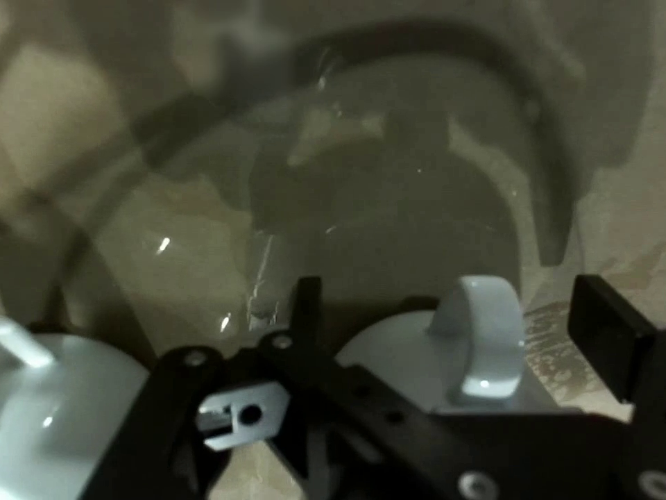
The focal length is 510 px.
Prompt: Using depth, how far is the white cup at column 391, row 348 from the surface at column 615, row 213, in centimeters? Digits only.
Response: 8.7

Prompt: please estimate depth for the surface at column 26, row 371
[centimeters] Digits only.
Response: 15.2

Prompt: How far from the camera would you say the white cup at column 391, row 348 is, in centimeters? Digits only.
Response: 15.6

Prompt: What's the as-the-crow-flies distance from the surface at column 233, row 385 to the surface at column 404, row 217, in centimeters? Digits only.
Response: 8.0

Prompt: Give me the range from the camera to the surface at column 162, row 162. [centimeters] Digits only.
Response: 15.8

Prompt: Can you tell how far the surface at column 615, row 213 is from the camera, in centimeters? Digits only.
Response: 16.4

